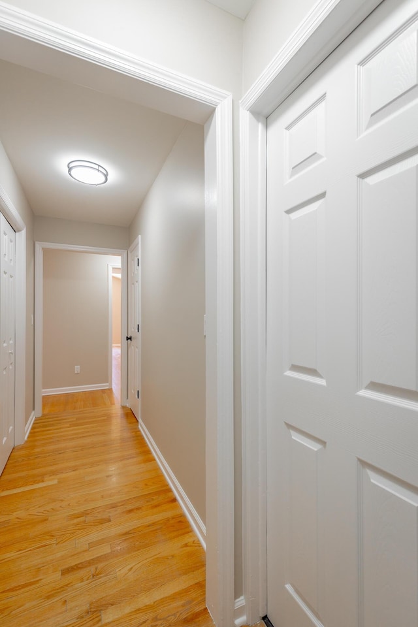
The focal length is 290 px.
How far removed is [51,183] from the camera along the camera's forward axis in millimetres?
2762

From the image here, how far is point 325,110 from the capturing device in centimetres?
88

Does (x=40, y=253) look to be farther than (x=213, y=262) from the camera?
Yes

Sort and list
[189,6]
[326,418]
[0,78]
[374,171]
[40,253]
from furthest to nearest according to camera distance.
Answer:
1. [40,253]
2. [0,78]
3. [189,6]
4. [326,418]
5. [374,171]

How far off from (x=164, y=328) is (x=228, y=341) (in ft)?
4.21

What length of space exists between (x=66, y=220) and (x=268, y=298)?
11.7 feet

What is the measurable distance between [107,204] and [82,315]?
2310mm

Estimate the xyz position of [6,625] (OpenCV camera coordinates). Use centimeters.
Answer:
(-82, 126, 115)

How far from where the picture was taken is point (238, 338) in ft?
3.73

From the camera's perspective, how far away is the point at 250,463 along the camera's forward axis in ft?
3.69

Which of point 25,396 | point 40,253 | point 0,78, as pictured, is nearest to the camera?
point 0,78

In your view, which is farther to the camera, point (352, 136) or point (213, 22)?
point (213, 22)

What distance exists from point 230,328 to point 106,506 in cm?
163

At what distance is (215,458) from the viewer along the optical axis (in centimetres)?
114

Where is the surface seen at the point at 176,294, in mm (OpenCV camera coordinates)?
(-237, -134, 2045)

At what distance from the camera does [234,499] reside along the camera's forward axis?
3.71ft

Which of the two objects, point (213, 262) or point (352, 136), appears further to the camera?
point (213, 262)

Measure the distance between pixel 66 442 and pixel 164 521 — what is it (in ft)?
5.29

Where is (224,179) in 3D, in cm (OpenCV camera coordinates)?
(6, -53, 112)

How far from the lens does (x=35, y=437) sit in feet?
9.79

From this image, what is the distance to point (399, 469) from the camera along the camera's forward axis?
0.69 metres

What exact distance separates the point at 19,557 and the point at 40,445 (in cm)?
149

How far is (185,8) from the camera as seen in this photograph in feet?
3.65
